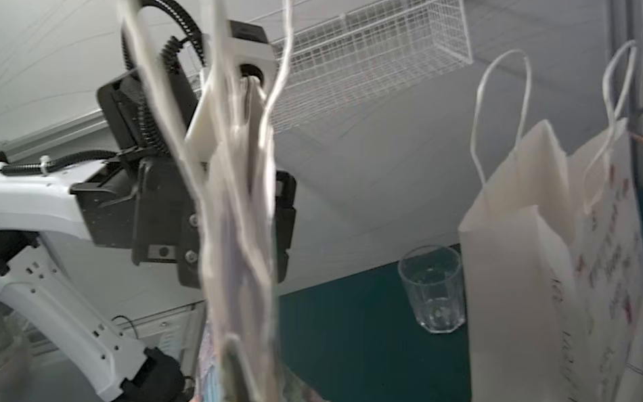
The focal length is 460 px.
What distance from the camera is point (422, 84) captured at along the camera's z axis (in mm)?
752

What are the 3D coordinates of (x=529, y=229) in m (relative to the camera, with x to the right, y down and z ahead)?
(0.166, 0.020, 0.411)

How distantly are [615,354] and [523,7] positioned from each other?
477 mm

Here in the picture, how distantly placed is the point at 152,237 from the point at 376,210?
21.61 inches

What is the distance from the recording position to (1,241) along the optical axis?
44.1 centimetres

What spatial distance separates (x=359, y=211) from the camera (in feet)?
2.696

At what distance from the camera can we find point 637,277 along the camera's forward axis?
21.33 inches

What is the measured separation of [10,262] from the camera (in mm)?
443

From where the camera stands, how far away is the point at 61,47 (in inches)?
25.46

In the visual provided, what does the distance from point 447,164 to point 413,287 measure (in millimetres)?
238

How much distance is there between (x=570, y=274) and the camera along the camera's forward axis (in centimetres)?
40.2

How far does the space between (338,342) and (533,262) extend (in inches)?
14.30

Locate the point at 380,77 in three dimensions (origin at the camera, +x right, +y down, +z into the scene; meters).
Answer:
(0.084, -0.178, 0.716)

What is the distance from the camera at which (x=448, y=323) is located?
26.82 inches

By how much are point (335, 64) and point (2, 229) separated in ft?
1.632

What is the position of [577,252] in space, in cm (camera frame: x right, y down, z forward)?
(20.0, 3.8, 40.7)

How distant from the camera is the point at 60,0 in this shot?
2.035ft
